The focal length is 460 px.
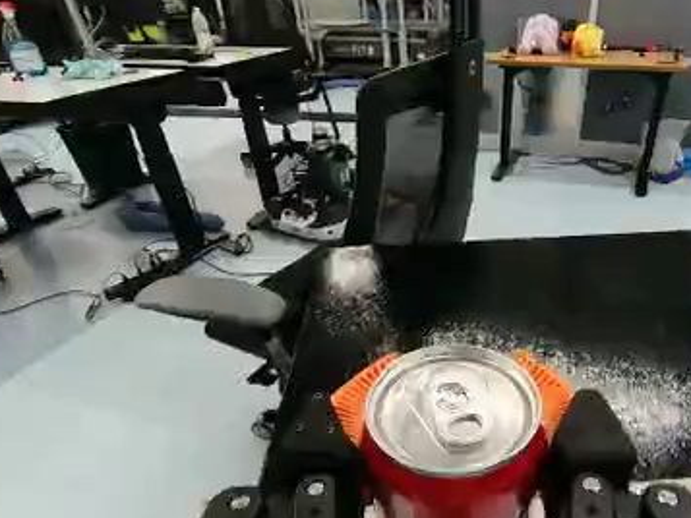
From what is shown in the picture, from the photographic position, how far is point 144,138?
193.5 centimetres

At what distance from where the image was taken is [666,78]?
2343mm

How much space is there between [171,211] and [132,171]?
1.379 m

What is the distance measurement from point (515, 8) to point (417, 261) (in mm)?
2804

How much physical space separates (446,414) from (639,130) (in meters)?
3.311

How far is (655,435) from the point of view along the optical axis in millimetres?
273

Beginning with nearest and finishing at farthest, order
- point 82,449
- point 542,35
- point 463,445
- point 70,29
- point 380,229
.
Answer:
point 463,445 → point 380,229 → point 82,449 → point 70,29 → point 542,35

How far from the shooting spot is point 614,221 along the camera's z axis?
2227mm

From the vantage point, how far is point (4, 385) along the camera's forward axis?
5.633ft

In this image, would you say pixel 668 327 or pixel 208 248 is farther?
pixel 208 248

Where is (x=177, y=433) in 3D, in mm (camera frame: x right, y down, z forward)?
(-460, 497, 1398)

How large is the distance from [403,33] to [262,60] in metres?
3.453

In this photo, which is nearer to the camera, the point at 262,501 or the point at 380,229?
the point at 262,501

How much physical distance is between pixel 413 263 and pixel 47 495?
126.5 cm

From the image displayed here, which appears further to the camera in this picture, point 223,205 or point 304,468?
point 223,205

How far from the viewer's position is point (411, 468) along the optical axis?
0.115 m

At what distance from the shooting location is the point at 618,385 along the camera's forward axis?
0.317 metres

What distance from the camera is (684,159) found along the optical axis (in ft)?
8.397

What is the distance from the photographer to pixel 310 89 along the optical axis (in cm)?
299.5

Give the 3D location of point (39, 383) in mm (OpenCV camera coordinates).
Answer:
(-955, 409, 1695)

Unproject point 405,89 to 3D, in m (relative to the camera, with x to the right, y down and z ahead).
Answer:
(0.083, -0.226, 0.637)

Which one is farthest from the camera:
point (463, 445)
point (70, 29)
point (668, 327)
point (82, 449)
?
point (70, 29)

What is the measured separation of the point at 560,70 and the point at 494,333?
9.904 ft
